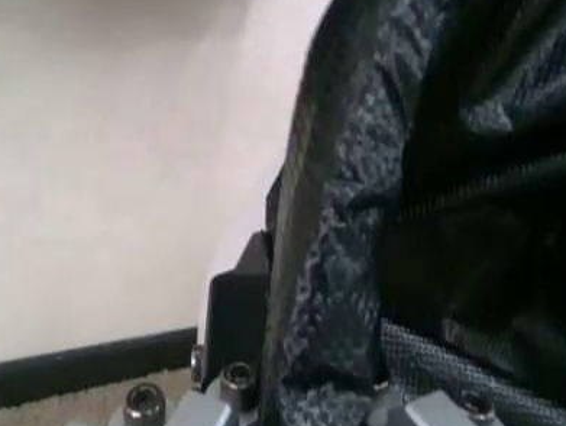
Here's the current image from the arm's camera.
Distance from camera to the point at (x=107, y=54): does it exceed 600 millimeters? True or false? False.
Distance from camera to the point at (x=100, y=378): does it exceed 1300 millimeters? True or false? False.
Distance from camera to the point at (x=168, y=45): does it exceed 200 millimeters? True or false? True.
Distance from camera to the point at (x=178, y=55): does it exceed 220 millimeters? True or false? True.
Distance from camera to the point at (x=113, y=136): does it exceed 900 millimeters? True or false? False.
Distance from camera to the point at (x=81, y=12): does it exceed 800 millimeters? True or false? False.
